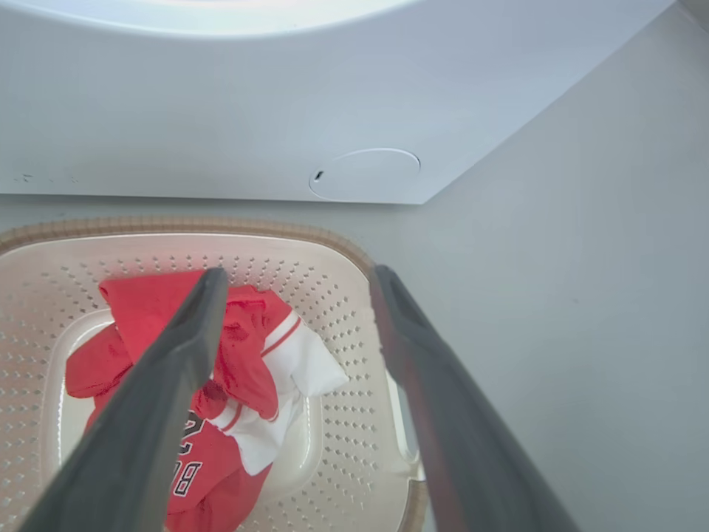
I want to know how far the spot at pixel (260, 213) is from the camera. approx. 42 cm
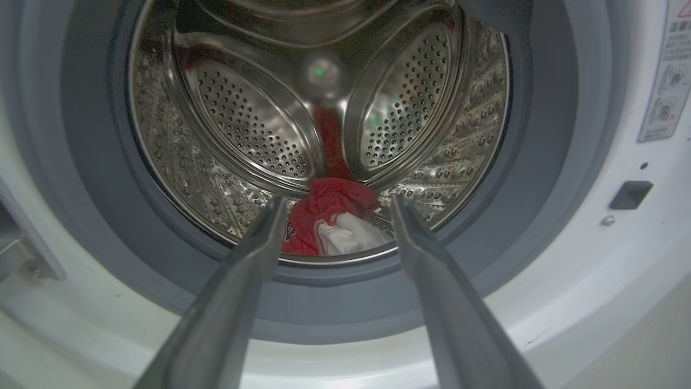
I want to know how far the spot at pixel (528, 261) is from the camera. approx. 20 cm
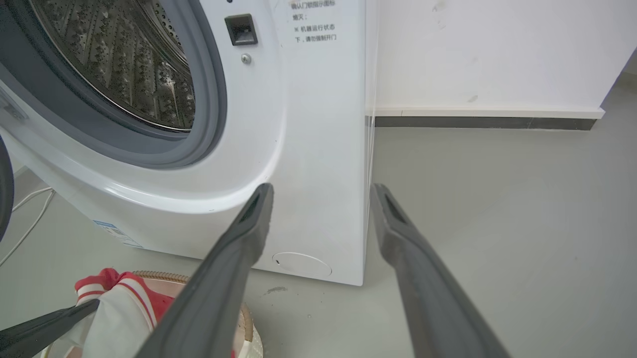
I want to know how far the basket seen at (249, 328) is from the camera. approx. 33 cm
